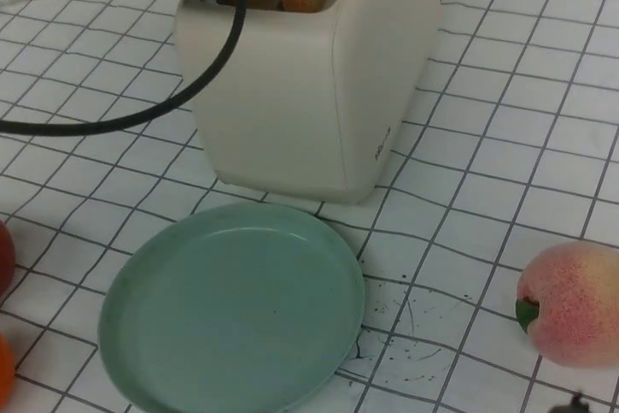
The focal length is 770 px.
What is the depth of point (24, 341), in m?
0.57
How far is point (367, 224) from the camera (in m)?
0.59
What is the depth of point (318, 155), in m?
0.54
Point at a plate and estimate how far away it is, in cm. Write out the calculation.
Position in the image: (230, 315)
Edge pixels: (99, 344), (364, 286)
Apparent size = √((364 − 99)² + (344 − 286)²) = 271 px
Real size ≈ 18.8 cm
Depth = focal length × real size / apparent size = 770 × 18.8 / 271 = 53.4 cm
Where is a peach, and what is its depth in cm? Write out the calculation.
Position in the image: (587, 296)
Edge pixels: (586, 242), (586, 367)
Apparent size = 367 − 242 = 125 px
Real size ≈ 7.4 cm
Depth = focal length × real size / apparent size = 770 × 7.4 / 125 = 45.6 cm
